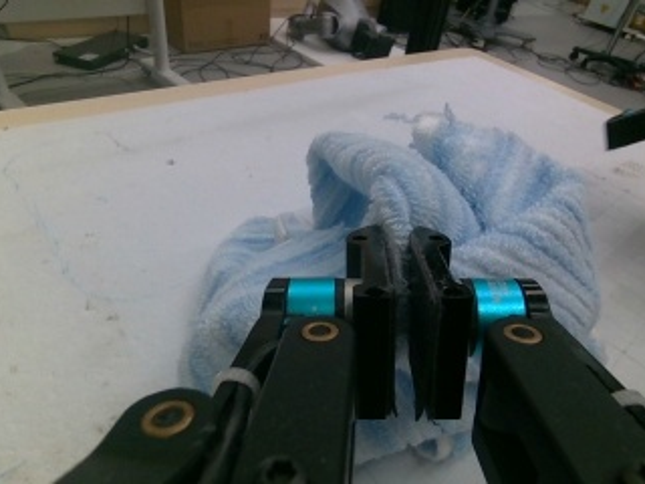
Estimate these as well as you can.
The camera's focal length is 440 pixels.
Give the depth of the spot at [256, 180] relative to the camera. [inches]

About 12.6in from the camera.

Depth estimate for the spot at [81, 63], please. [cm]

Approximately 194.2cm.

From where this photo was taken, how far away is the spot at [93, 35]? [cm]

The camera is 212.9cm from the spot at [93, 35].

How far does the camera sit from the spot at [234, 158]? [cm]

The spot at [234, 158] sits about 33.9cm away.

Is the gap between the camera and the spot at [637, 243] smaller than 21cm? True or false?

False.

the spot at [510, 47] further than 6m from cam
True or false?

False.

